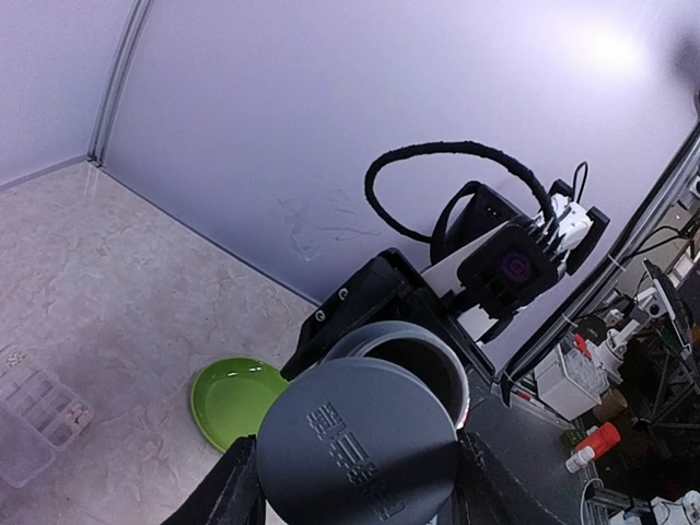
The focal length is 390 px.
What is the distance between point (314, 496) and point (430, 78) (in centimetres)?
61.4

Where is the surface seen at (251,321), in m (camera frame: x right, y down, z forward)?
(-0.152, 0.088, 0.569)

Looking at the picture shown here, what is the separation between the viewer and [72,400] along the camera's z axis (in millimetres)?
319

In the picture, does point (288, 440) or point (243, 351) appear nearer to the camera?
point (288, 440)

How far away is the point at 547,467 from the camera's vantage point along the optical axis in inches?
23.88

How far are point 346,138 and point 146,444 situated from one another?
541 mm

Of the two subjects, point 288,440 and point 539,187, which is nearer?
point 288,440

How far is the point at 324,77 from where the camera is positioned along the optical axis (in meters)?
0.595

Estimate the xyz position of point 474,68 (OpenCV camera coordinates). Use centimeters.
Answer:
(19.7, -31.1, 54.4)

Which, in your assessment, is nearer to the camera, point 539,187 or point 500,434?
point 539,187

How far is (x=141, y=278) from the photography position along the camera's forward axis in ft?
1.681

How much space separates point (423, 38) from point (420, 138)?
0.550 ft

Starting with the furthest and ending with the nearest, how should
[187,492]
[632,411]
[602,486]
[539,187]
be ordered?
[632,411] → [602,486] → [187,492] → [539,187]

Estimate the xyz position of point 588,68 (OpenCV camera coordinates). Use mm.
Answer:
(393, -321, 498)

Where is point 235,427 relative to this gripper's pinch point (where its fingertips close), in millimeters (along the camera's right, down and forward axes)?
(-135, 139, 313)

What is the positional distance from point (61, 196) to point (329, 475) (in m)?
0.695

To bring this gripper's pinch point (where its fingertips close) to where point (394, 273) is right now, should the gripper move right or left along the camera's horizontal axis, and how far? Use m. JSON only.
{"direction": "right", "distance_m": 0.021}

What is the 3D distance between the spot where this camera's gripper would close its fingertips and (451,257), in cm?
13.9

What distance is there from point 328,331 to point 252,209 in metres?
0.588

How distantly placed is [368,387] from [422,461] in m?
0.023

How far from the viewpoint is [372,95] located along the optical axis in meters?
0.595

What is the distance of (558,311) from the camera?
685mm

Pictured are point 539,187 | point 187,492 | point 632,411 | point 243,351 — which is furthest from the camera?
point 632,411

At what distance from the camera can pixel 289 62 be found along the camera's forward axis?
0.593 meters

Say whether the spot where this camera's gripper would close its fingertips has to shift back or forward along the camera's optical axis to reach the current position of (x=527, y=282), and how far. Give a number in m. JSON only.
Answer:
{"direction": "forward", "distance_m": 0.066}

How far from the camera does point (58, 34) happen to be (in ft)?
1.415

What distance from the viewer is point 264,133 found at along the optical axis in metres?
0.655
